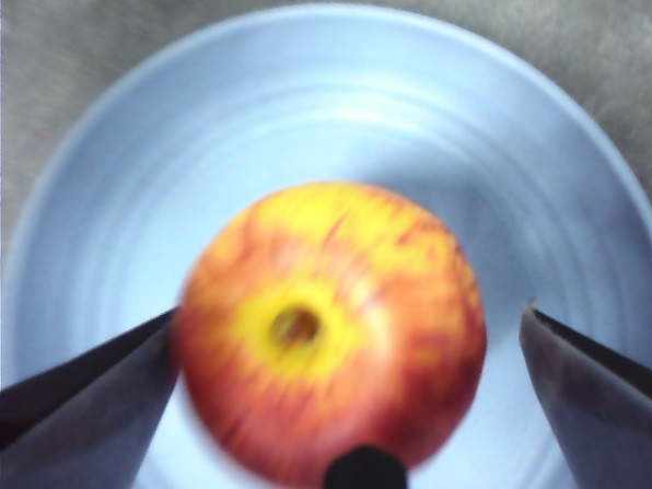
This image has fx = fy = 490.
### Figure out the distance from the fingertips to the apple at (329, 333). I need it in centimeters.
Approximately 4.2 cm.

